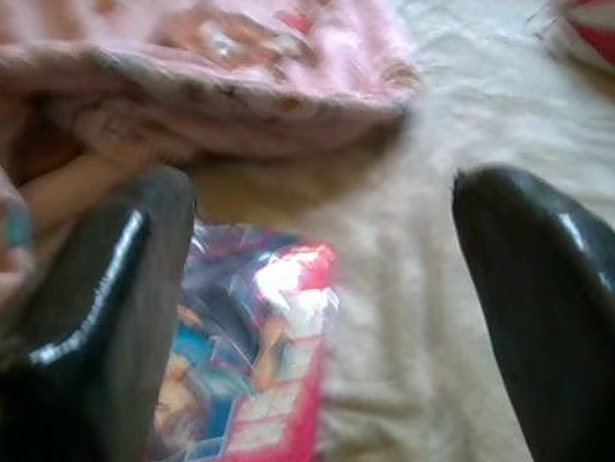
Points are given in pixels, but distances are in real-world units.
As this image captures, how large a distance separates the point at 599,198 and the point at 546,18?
1.548ft

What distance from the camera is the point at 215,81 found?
443 mm

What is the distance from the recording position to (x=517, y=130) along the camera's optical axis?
0.678 metres

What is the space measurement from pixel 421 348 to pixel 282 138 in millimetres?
228

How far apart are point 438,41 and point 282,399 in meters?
0.678

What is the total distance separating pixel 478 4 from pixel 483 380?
2.746 feet

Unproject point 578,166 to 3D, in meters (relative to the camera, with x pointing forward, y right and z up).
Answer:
(0.637, 0.319, 0.076)

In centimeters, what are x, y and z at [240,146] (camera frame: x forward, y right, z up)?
(49.9, -6.3, 7.8)

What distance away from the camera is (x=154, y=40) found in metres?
0.640

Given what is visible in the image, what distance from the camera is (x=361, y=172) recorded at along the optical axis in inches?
21.53

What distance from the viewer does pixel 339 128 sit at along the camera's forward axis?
1.742 feet

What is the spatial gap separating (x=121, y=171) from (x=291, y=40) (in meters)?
0.361

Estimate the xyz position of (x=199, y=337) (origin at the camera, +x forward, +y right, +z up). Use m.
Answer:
(0.371, -0.073, -0.071)

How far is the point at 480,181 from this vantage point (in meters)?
0.092

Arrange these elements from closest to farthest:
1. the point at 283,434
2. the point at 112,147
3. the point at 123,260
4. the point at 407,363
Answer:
the point at 123,260, the point at 283,434, the point at 407,363, the point at 112,147

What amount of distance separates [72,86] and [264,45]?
12.91 inches

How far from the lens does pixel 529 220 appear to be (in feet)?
0.251

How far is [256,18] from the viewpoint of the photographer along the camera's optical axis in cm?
74.9

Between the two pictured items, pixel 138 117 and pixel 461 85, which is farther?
pixel 461 85

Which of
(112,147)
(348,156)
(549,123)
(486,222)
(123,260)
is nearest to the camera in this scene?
(123,260)

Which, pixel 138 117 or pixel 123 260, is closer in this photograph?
pixel 123 260

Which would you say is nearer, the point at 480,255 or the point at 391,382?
the point at 480,255

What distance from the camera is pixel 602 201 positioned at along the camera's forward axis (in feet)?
1.944
